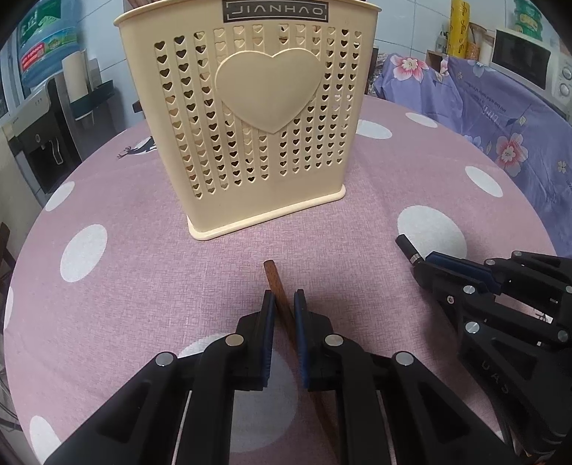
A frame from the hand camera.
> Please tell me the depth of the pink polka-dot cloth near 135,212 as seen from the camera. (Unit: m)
0.185 metres
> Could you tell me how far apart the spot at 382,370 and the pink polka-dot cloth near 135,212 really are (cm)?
22.7 centimetres
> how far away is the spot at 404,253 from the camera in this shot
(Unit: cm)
15.0 centimetres
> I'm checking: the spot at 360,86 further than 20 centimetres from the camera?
no
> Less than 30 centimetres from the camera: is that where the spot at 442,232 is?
yes
